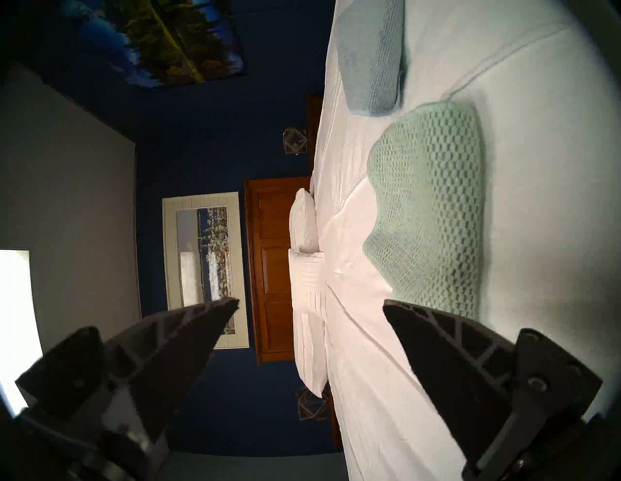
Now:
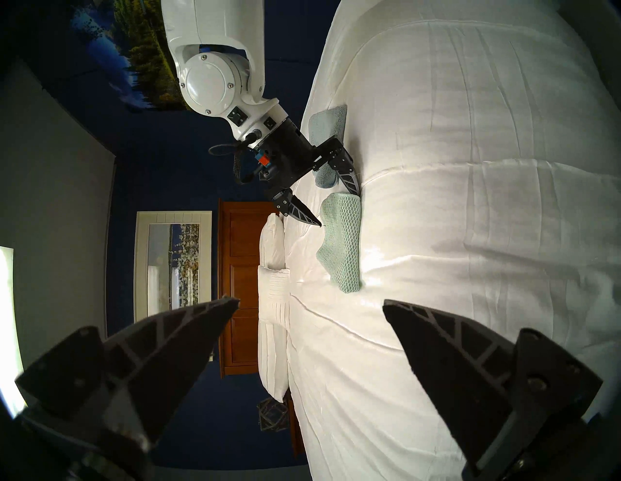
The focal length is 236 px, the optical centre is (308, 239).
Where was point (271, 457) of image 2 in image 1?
[311, 444]
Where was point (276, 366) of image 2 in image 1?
[314, 359]
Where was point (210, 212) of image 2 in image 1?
[236, 194]
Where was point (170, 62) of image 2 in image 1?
[170, 29]
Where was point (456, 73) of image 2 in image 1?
out of view
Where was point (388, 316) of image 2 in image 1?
on the gripper
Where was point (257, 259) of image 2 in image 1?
[288, 241]
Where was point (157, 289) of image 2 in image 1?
[190, 275]
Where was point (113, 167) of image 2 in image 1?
[134, 155]
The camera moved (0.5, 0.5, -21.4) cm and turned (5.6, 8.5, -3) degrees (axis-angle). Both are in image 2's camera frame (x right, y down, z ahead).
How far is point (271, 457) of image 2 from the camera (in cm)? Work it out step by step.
Match in image 1: (311, 444)
Lens distortion: too large to triangulate
Depth ≈ 206.0 cm
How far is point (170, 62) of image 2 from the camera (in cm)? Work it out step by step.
Match in image 1: (170, 29)
Lens distortion: too large to triangulate
Depth ≈ 118.0 cm
